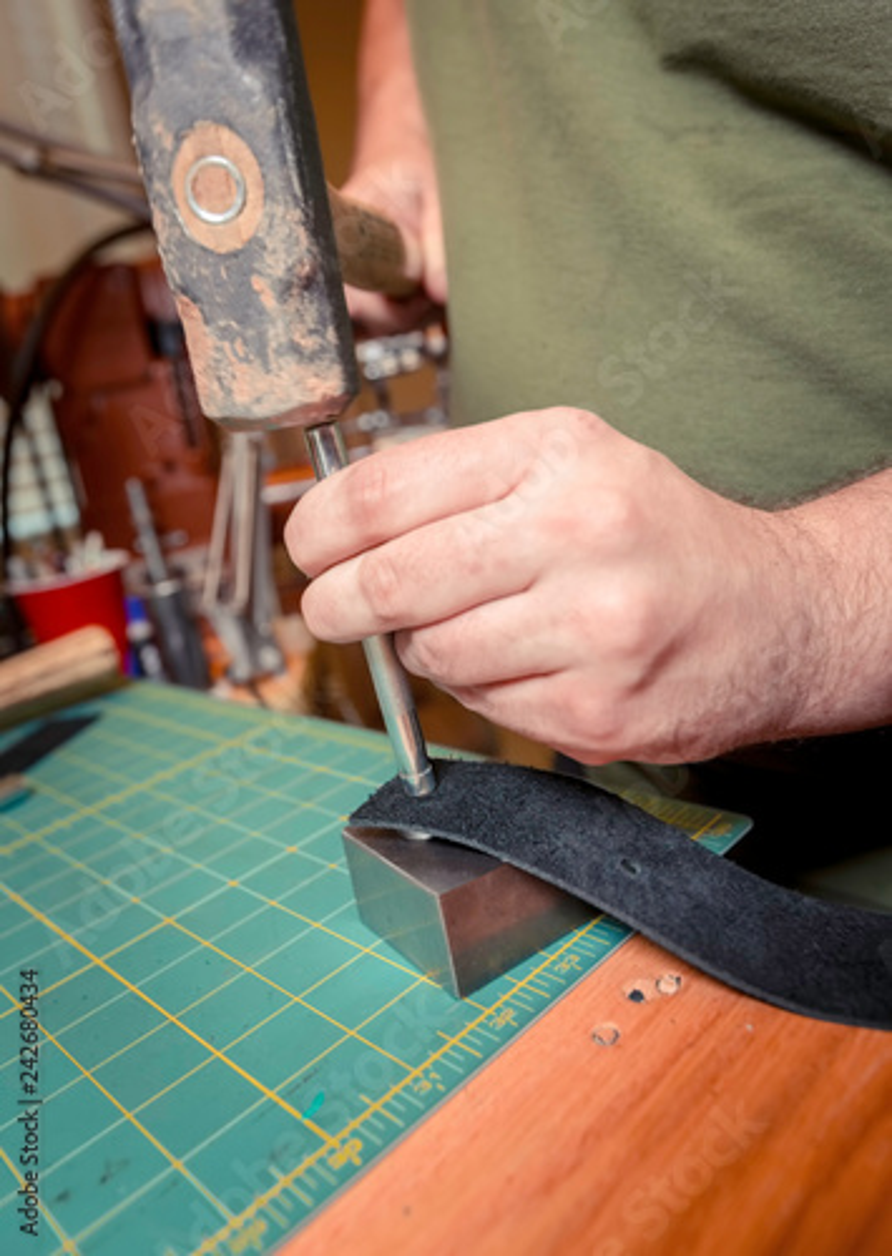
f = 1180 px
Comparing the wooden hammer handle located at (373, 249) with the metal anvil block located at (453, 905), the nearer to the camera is the metal anvil block.
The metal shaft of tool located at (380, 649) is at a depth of 26 cm.
